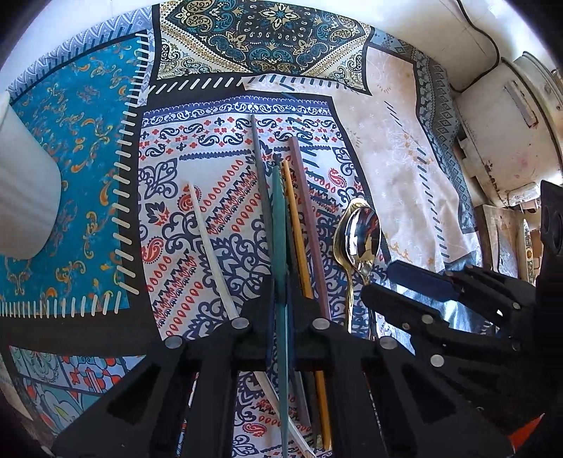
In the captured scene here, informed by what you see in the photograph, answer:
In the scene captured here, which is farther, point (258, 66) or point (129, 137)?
point (258, 66)

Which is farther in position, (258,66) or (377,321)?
(258,66)

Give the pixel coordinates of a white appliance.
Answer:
[510, 123]

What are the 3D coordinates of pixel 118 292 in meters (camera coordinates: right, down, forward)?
(-0.099, 0.039, 0.098)

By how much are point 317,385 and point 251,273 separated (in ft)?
0.300

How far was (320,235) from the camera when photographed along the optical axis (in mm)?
146

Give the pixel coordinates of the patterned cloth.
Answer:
(88, 141)

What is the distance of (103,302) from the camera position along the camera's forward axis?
0.093m

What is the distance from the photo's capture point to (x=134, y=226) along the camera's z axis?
0.363ft

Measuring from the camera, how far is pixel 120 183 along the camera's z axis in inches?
4.43

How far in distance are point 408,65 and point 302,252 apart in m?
0.313

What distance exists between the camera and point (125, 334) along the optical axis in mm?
93

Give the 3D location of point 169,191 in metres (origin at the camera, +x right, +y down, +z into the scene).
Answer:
(-0.071, -0.022, 0.121)

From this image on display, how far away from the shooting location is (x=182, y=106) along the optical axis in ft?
0.450

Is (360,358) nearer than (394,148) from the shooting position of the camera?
Yes

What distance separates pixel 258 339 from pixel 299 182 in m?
0.108

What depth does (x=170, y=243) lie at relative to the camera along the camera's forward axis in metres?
0.116

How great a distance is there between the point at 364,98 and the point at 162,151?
0.711 ft

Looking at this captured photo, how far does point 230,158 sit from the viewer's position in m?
0.141
